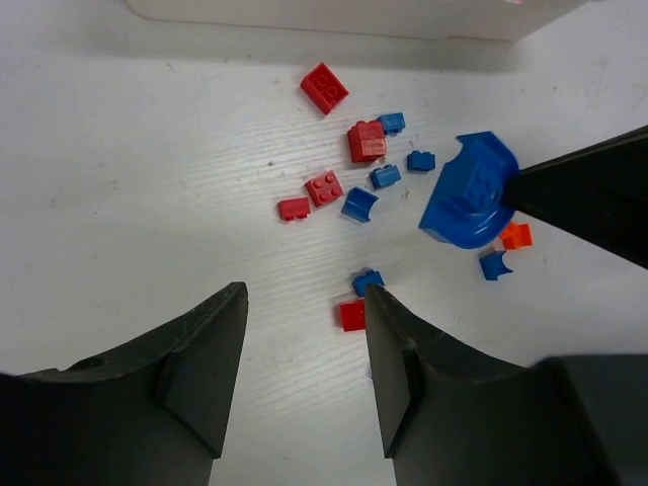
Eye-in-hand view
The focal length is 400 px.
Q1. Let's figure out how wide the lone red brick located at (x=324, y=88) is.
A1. 24 mm

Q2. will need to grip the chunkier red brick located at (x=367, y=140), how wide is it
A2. 22 mm

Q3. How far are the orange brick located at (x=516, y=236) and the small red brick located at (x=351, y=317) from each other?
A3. 133 mm

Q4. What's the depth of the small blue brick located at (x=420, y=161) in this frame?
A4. 248 mm

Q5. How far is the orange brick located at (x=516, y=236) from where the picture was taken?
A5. 270 mm

